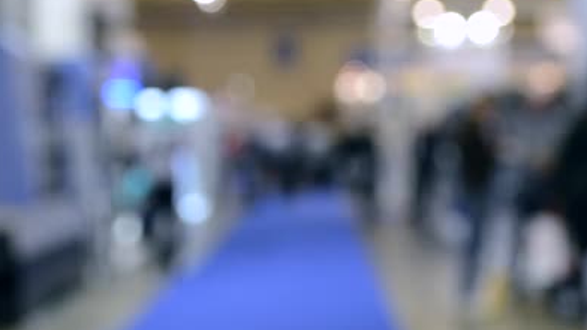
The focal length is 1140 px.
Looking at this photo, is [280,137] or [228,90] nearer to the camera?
[280,137]

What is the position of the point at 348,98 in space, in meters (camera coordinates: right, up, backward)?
(1.34, 1.63, -28.03)

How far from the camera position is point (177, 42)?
27.0 m

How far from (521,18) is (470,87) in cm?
799

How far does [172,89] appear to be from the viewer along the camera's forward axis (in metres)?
17.3

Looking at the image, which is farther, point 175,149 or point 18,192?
point 175,149

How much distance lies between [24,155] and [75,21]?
3.81m

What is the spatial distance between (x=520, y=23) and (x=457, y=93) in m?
9.25

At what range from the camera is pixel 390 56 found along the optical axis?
59.4 feet

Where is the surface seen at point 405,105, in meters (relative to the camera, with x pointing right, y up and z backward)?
(1.71, 0.90, -17.48)

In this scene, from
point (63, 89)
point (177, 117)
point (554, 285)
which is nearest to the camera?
point (554, 285)

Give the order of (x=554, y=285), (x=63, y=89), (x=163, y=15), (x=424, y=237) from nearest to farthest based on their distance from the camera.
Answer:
1. (x=554, y=285)
2. (x=63, y=89)
3. (x=424, y=237)
4. (x=163, y=15)

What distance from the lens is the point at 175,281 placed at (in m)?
8.90

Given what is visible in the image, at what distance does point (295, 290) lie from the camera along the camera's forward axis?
8.19m

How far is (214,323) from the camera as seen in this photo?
263 inches

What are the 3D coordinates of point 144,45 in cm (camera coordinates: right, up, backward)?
(-341, 273, -2624)

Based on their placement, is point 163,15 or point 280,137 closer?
point 280,137

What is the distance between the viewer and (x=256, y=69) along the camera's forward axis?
27664mm

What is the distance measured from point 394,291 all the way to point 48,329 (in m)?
2.63

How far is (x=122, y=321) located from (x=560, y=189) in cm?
272

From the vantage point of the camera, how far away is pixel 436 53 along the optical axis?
19.5m

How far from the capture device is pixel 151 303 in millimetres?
7652

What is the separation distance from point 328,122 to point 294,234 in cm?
1136
